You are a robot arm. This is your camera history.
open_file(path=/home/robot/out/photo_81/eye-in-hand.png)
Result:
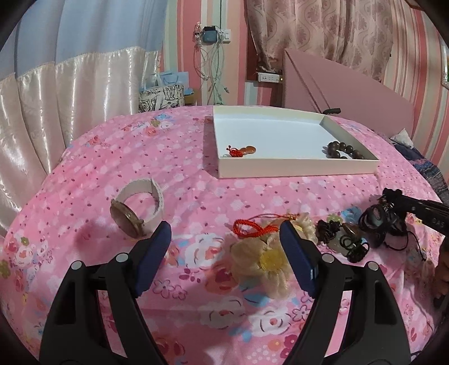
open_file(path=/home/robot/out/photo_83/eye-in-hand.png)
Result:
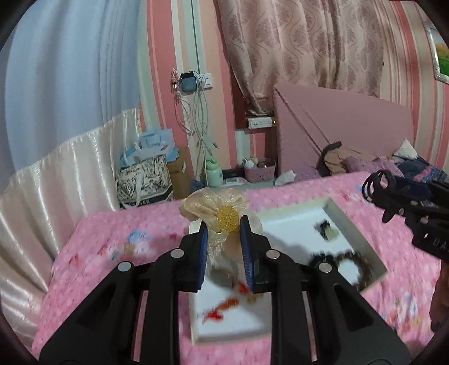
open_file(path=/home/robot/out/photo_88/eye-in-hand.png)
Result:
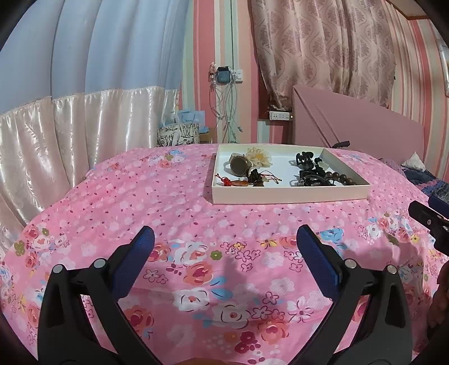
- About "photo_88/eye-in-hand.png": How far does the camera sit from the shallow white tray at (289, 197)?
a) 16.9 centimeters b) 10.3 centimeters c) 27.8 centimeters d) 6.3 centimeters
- c)
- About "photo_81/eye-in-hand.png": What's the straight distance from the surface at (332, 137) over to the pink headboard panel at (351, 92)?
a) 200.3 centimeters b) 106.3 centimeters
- b)
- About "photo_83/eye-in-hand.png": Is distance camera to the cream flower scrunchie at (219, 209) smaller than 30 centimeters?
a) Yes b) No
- a)
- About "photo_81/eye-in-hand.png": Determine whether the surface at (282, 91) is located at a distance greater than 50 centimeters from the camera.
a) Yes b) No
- a)
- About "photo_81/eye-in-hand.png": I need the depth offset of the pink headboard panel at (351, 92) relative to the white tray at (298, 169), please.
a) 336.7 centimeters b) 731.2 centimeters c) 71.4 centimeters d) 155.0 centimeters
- c)
